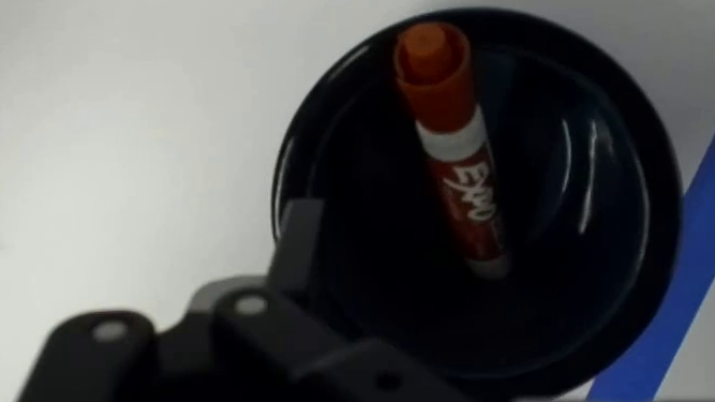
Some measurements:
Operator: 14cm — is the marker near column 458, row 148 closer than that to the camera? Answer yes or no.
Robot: no
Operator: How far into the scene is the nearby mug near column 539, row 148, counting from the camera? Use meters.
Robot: The nearby mug near column 539, row 148 sits about 0.258m away.
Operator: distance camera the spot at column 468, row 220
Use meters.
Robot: About 0.231m.
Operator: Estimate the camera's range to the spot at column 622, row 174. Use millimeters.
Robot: The depth is 207mm.
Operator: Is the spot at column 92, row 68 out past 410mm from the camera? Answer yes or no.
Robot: no
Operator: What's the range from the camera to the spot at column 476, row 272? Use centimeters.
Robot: I'd say 26.4cm.
